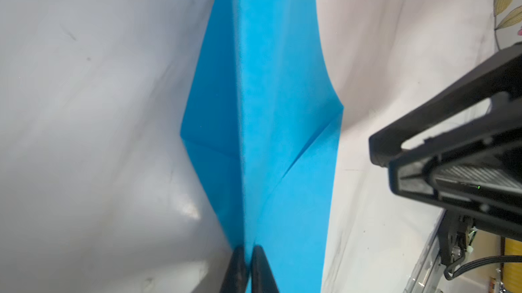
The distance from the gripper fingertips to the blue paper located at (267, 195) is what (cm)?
2.7cm.
